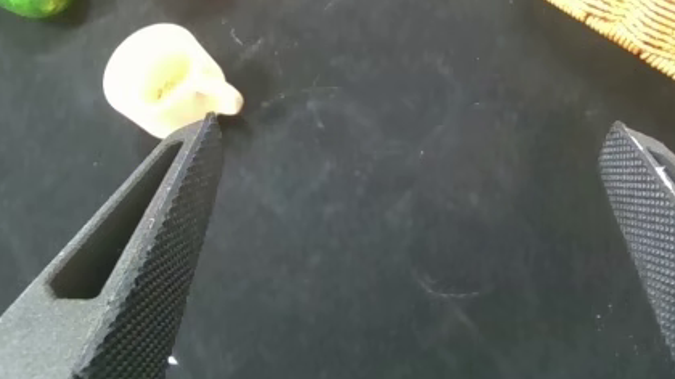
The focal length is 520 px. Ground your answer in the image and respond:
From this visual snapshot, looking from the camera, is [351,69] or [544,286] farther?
[351,69]

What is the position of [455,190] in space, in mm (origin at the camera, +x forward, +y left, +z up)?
(251, -58, 0)

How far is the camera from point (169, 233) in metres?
0.101

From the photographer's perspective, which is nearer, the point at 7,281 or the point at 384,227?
the point at 384,227

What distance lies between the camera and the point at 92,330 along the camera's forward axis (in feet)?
0.257

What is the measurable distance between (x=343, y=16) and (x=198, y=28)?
94 mm

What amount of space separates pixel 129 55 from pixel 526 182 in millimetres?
213

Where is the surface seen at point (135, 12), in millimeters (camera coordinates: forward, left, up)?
(347, 133, 117)

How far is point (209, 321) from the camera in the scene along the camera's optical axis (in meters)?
0.266

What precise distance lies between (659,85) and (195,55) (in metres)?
0.233

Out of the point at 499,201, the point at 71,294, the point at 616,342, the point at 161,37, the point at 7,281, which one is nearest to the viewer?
the point at 71,294

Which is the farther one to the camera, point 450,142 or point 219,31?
point 219,31

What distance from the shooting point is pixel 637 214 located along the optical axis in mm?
103

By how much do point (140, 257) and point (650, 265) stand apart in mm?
94

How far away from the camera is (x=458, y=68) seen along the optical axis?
0.884 feet

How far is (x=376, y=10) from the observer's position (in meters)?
0.295

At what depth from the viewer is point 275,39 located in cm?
30.8

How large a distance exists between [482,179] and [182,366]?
172 millimetres

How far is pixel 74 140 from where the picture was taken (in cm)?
32.6

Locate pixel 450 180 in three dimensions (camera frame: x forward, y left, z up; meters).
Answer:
(0.253, -0.056, 0.004)

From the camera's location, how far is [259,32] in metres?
0.313

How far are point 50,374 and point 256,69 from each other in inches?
9.87

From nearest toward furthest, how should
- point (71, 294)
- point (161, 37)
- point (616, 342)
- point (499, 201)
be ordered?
1. point (71, 294)
2. point (616, 342)
3. point (499, 201)
4. point (161, 37)
